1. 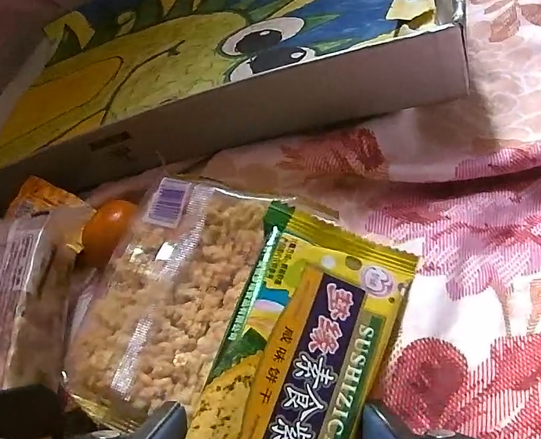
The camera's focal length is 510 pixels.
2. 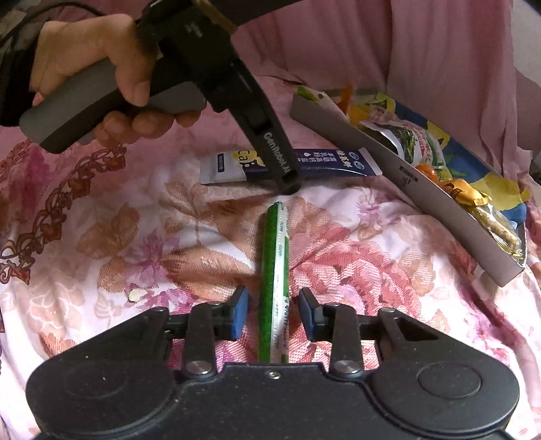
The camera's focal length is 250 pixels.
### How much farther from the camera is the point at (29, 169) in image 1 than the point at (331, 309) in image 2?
16.0 centimetres

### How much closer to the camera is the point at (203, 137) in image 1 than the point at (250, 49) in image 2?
17.9 centimetres

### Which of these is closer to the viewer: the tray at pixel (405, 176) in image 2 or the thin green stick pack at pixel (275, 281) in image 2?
The thin green stick pack

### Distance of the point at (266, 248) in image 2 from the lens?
17.0 centimetres

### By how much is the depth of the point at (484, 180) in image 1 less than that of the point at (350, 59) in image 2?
19.5 centimetres

